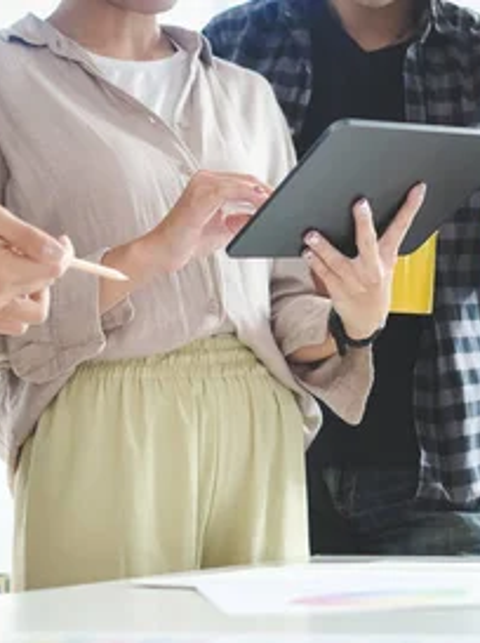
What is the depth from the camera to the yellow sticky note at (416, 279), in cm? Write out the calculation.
Edges: (430, 236), (425, 315)
Real size parallel to the image plane ≈ 9.5 cm
Size in pixels = √((430 - 425)² + (315 - 236)²) = 79 px
Focal length ≈ 1510 px
Depth = focal length · real size / size in pixels = 1510 · 9.5 / 79 = 181.6 cm
